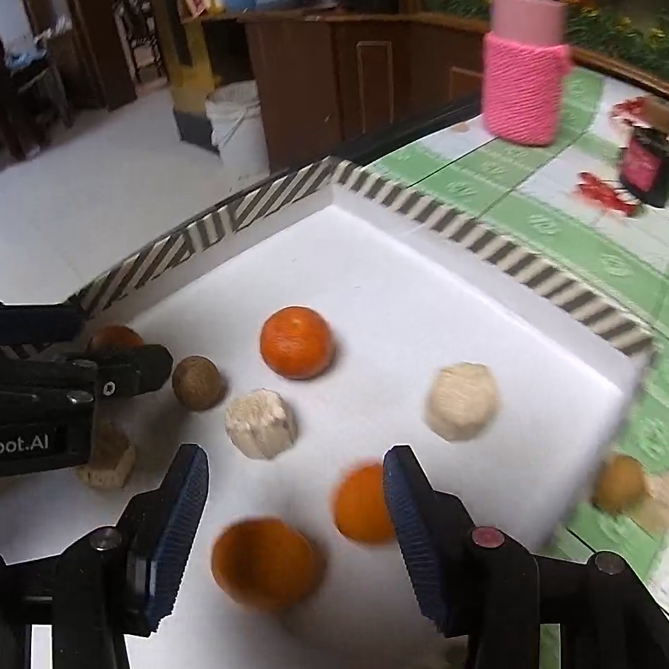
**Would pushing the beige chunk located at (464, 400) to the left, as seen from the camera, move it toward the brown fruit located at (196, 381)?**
yes

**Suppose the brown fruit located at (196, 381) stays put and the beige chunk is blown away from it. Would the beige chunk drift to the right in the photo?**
yes

